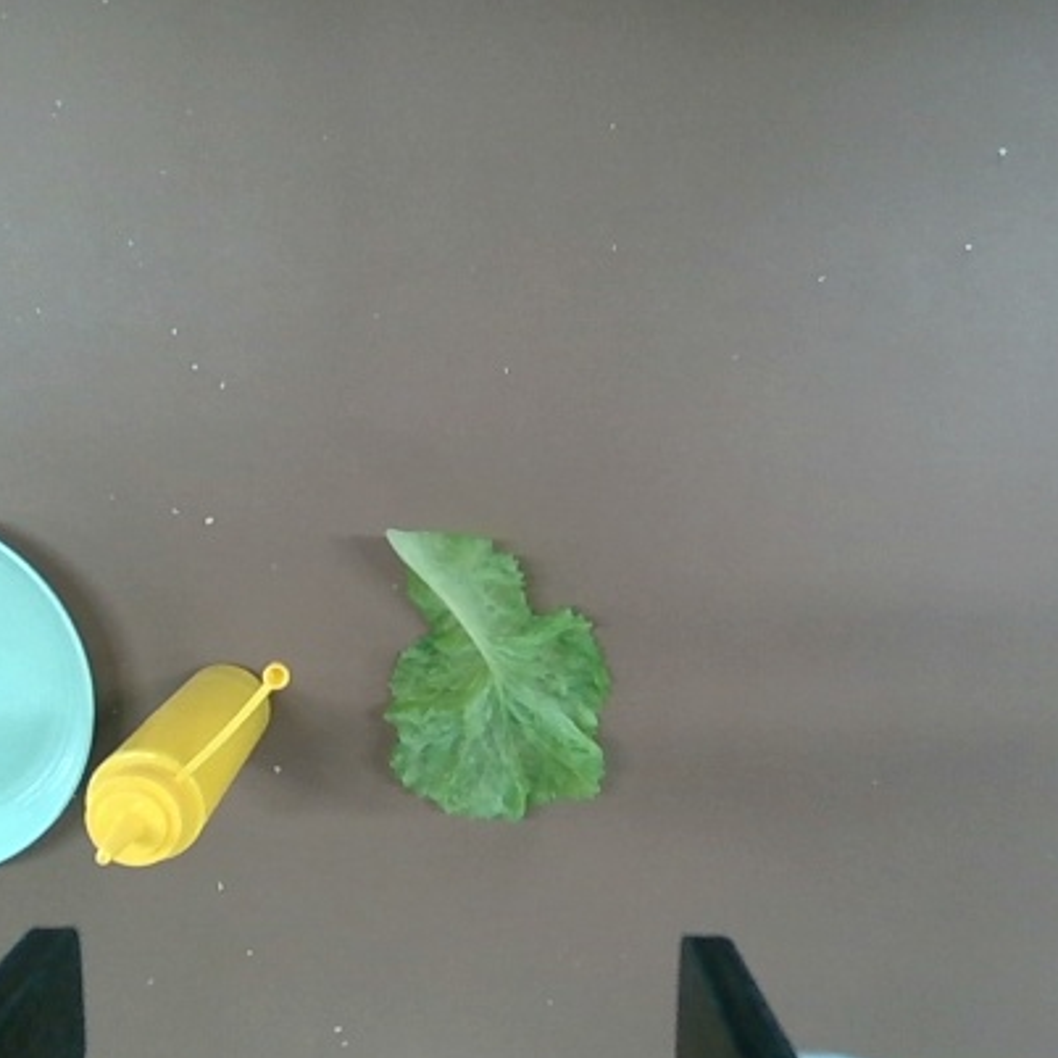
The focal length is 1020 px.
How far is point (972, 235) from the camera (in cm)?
49.3
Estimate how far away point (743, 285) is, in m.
0.498
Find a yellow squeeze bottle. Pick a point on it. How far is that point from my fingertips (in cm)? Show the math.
Where the fingertips would meet: at (389, 959), depth ≈ 16.4 cm
Yellow squeeze bottle: at (167, 780), depth ≈ 39.1 cm
Ahead = object depth − fingertip depth = 39.1 − 16.4 = 22.7 cm
Right of the fingertips ≈ -10.1 cm
Down from the fingertips ≈ 1.4 cm
Straight-line distance = √(ahead² + right² + down²) = √(22.7² + (-10.1)² + 1.4²) = 24.9 cm
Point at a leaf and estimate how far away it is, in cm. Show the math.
Pixel: (498, 696)
Opposite edges: (498, 551), (498, 817)
Apparent size = 817 − 551 = 266 px
Physical size ≈ 14.1 cm
Distance = focal length × physical size ÷ apparent size = 1020 × 14.1 ÷ 266 = 54.1 cm
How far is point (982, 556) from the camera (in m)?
0.521
